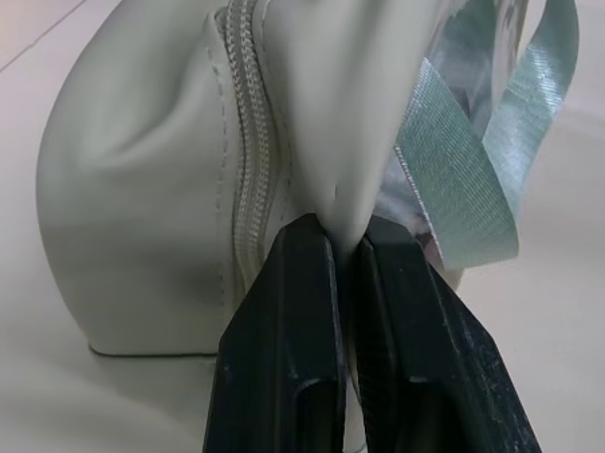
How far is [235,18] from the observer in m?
0.097

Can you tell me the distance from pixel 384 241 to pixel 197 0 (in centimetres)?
7.5

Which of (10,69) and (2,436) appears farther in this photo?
(10,69)

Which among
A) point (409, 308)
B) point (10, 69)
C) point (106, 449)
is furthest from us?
point (10, 69)

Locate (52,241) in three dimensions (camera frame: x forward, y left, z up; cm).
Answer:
(11.5, 5.5, -0.3)

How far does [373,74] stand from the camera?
0.086 meters

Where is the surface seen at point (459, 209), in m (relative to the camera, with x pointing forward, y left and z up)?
(0.121, -0.036, 0.004)

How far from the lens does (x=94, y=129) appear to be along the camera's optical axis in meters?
0.105

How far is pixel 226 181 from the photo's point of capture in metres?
0.104

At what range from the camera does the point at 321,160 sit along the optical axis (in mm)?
85

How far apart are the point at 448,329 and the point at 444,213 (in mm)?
57

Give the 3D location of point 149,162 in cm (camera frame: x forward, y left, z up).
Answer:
(10.2, 3.0, 1.2)

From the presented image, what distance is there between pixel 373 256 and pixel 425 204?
0.046 m

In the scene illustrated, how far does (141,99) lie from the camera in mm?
106

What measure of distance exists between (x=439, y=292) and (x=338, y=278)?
0.017m

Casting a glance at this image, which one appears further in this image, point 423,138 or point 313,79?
point 423,138

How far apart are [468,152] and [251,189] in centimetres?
4.8

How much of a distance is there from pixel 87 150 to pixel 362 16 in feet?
0.194

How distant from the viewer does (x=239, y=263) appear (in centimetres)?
11.2

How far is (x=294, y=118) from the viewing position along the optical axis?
0.088 meters

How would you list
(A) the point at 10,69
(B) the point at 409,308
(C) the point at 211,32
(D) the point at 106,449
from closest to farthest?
(B) the point at 409,308 → (C) the point at 211,32 → (D) the point at 106,449 → (A) the point at 10,69

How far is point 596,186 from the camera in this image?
26.4cm

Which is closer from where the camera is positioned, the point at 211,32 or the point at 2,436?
the point at 211,32
